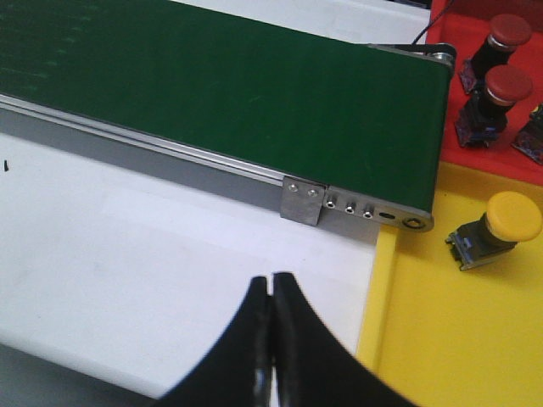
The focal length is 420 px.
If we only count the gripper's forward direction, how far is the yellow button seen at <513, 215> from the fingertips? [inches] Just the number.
6.8

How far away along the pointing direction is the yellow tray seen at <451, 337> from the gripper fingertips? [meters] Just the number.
0.170

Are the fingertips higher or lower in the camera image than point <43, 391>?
higher

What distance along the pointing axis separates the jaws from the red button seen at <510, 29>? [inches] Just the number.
12.4

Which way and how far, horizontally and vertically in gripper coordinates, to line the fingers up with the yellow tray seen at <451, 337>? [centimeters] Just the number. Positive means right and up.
(+13.7, -14.8)

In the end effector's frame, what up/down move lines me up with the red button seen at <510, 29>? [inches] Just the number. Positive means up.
+3.0

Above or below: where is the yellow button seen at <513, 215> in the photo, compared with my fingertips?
above

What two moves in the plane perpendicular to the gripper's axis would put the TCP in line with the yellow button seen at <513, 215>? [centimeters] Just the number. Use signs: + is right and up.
(+16.6, -4.6)

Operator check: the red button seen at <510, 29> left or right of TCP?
right

